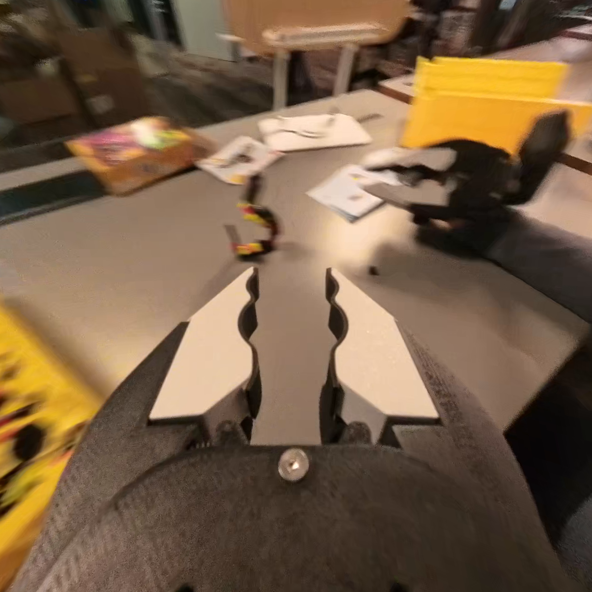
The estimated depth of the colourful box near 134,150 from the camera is 16.5 inches.
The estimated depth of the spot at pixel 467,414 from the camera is 2.5 inches.
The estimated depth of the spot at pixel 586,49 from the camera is 39.9 inches.
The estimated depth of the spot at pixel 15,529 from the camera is 5.5 inches.
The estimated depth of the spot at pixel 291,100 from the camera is 98.5 inches.
